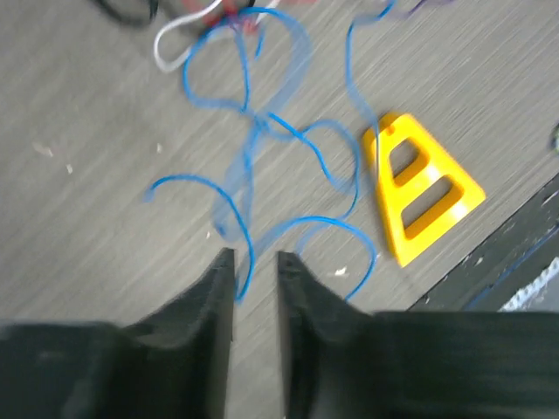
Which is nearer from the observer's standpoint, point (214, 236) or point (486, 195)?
point (214, 236)

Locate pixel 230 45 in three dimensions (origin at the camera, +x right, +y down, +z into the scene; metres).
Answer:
(-0.031, -0.102, 0.234)

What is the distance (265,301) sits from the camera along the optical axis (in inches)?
12.76

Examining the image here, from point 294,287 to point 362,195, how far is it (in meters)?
0.224

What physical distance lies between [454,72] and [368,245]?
0.155 meters

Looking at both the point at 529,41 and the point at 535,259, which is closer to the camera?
the point at 529,41

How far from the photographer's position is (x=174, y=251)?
0.277 metres

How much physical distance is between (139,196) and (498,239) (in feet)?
1.152

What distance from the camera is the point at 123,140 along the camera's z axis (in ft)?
0.769

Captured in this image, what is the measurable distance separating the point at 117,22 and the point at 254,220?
15.7cm

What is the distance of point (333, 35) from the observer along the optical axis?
25.3 cm

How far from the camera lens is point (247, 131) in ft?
0.850

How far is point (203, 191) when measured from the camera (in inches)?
10.45

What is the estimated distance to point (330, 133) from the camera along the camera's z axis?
11.06 inches

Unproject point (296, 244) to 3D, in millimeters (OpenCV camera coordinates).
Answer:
(14, 29, 311)

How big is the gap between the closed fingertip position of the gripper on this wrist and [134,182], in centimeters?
13.7

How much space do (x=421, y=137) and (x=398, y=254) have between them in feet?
0.338

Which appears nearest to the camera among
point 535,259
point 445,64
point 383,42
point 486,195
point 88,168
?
point 88,168

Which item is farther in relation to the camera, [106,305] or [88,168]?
[106,305]

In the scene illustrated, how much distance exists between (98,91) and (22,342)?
222mm

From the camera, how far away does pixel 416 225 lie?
33.7cm

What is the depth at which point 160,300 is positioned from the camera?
289mm

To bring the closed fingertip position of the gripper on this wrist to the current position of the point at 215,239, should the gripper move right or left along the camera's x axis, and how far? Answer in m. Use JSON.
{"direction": "left", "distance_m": 0.041}

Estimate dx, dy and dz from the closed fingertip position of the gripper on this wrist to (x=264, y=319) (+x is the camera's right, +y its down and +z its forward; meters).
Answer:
(-0.006, 0.079, 0.183)

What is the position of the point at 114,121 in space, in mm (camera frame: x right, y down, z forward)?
(-101, -54, 228)

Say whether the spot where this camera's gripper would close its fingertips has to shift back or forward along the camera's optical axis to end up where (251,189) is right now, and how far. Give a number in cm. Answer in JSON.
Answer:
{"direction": "forward", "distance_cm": 12.8}

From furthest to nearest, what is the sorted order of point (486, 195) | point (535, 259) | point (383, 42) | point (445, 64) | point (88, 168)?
point (535, 259), point (486, 195), point (445, 64), point (383, 42), point (88, 168)
